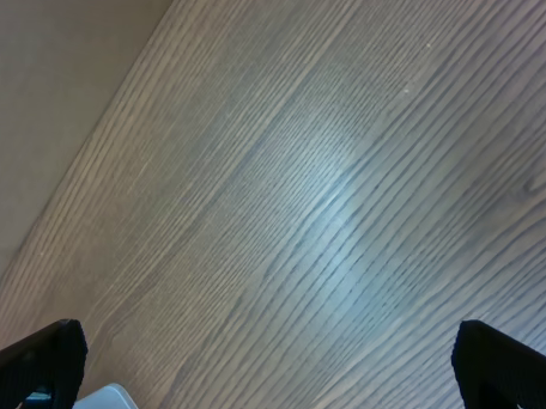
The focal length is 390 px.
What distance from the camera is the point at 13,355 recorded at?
0.071 meters

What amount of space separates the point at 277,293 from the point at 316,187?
0.111 metres

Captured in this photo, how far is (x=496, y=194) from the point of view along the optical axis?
0.320 meters

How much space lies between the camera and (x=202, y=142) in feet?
1.307

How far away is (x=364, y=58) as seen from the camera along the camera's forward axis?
34.6 centimetres

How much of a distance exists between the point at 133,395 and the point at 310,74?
0.400 metres

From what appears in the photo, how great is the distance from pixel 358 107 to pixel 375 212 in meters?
0.096

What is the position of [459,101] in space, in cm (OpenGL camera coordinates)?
(15.5, 8.6, -32.5)

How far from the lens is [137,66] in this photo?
16.51 inches

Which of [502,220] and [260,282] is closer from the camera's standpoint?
[502,220]

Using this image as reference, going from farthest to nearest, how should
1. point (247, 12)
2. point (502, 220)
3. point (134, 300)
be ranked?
1. point (134, 300)
2. point (247, 12)
3. point (502, 220)

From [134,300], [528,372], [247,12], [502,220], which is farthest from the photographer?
[134,300]

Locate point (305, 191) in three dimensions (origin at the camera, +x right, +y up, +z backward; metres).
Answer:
(0.031, 0.012, -0.368)

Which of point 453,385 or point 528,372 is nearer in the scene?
point 528,372

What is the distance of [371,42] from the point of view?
343 millimetres

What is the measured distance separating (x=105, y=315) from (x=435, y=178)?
0.383 meters

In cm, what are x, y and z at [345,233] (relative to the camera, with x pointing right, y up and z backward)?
(6.6, -2.7, -35.9)

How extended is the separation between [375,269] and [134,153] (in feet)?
0.918

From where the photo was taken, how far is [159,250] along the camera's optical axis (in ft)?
1.380

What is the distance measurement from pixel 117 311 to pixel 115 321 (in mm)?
12

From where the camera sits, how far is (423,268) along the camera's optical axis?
1.114ft

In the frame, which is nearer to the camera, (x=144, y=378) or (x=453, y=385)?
(x=453, y=385)

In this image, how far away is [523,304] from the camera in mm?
317
